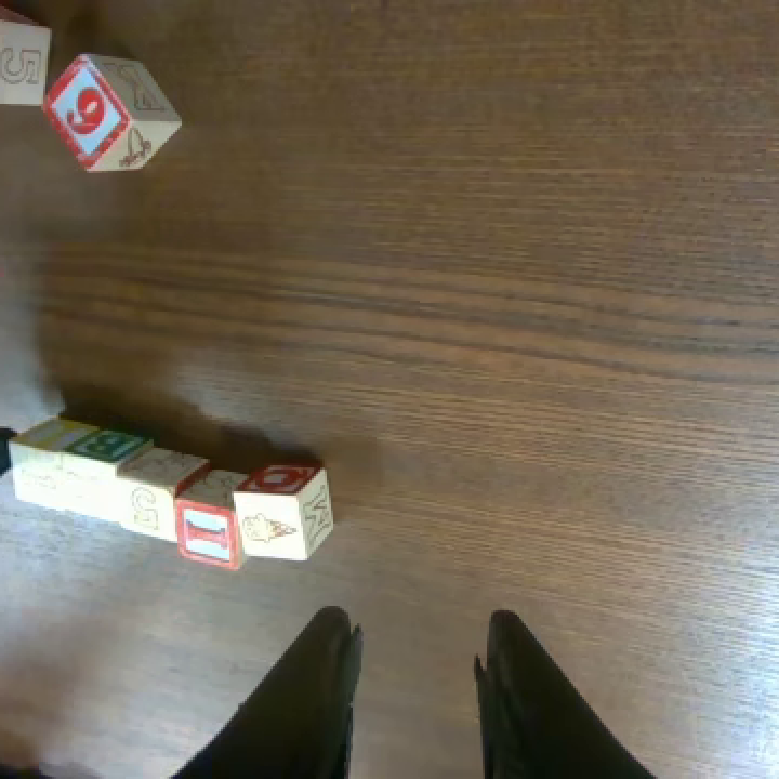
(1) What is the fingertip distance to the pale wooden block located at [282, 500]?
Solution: 19.6 centimetres
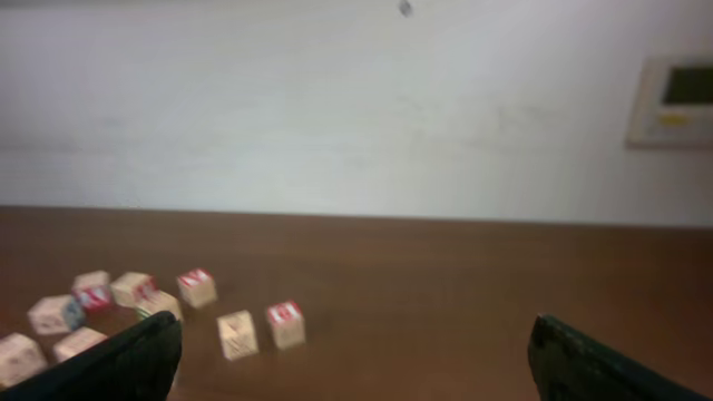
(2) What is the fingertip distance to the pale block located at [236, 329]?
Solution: 29.6 centimetres
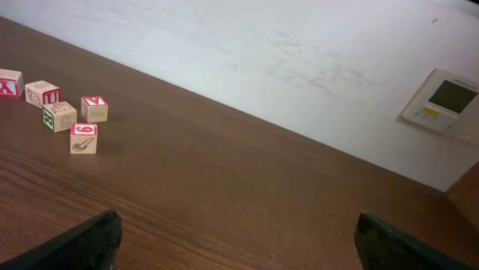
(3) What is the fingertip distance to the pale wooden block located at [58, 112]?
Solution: 34.9 centimetres
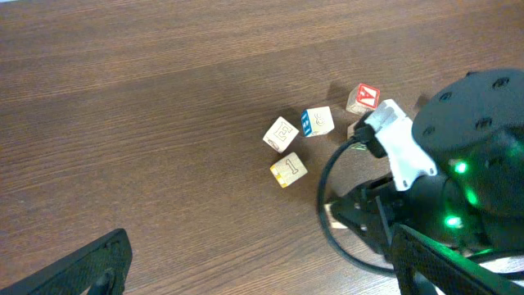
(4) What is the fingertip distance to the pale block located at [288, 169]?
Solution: 22.2 centimetres
